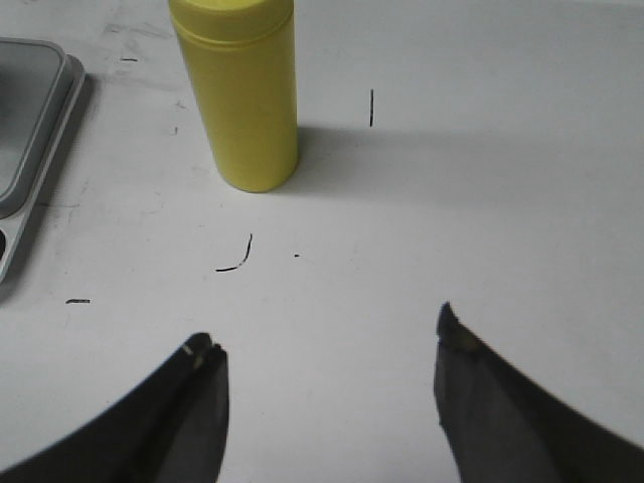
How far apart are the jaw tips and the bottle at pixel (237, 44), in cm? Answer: 17.9 cm.
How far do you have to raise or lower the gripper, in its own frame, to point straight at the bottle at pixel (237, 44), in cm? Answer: Up: 7.0 cm.
